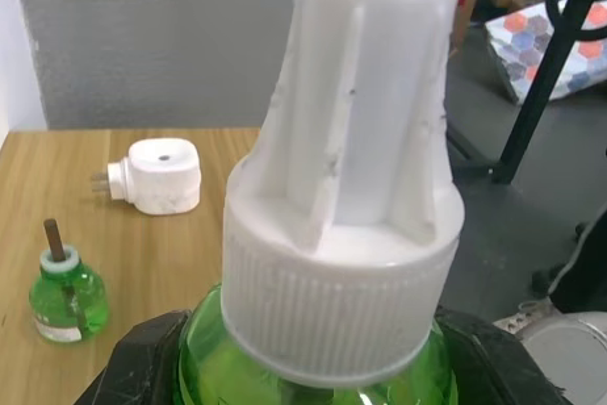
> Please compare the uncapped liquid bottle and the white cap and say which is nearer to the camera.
the white cap
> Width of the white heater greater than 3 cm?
yes
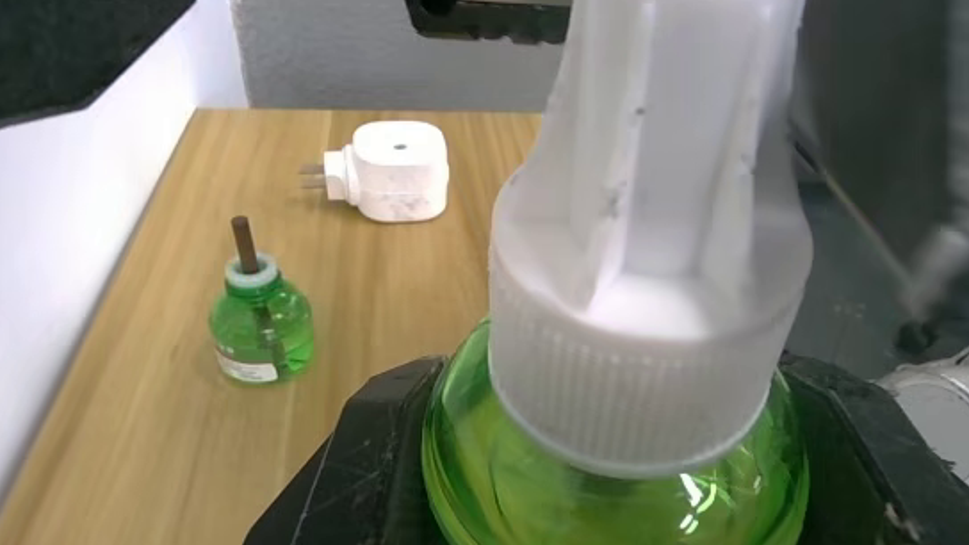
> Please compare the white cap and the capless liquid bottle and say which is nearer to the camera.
the white cap
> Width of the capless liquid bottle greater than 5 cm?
no
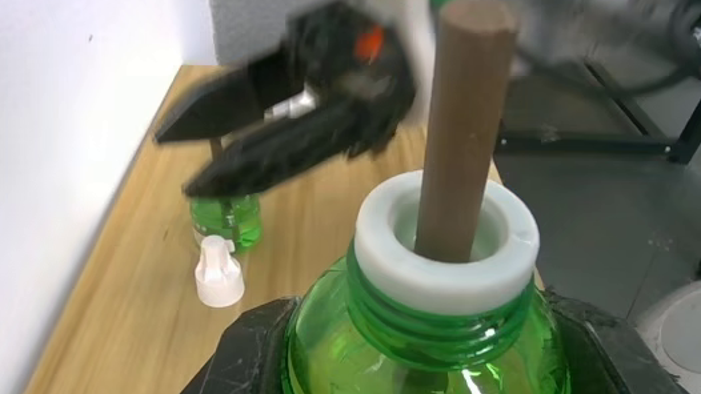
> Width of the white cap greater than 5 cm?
no
